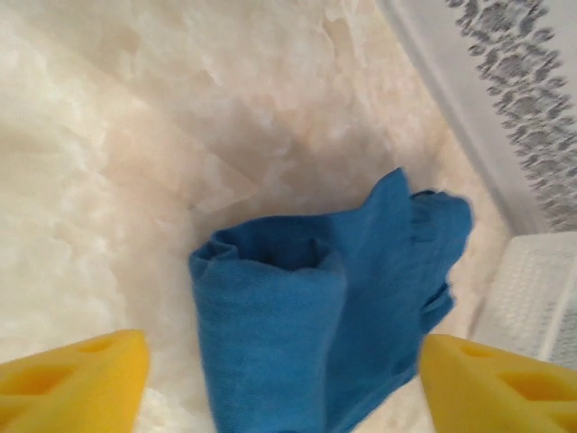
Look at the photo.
Query: which is nearer, point <348, 252> or point <467, 61>
Answer in JSON.
Result: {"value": "point <348, 252>"}
Query: Please tell me the depth of point <139, 97> as seen from the camera. Give it in m. Answer in JSON.
Result: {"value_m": 0.21}
Query: Next: point <273, 388> or point <312, 129>, which is closer to the camera? Answer in JSON.
Result: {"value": "point <273, 388>"}
Query: Tell me if point <197, 402> is nearer to the camera than 0.2 meters. Answer in JSON.
Result: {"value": false}
Query: How far into the scene is point <500, 190>, counting from the camera? Give it in m. Answer in JSON.
Result: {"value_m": 0.53}
